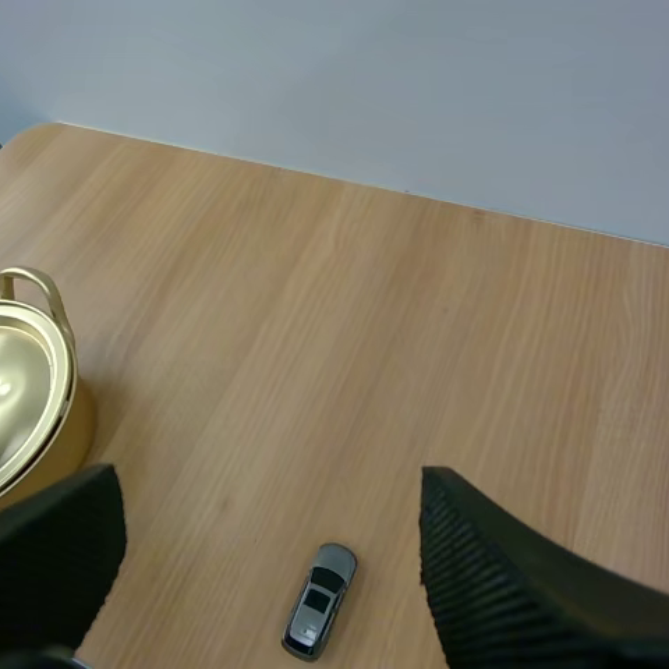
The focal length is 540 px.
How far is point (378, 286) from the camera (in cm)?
46.5
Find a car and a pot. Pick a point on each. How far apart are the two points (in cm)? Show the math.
Car: pixel (333, 567), depth ≈ 33.7 cm
Pot: pixel (2, 425), depth ≈ 35.0 cm
Gap in the image plane ≈ 23.4 cm
Depth gap = 35.0 − 33.7 = 1.3 cm
Distance = √(gap in the image plane² + depth gap²) = √(23.4² + 1.3²) = 23.4 cm
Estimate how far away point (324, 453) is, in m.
0.391
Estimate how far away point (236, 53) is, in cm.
45.8
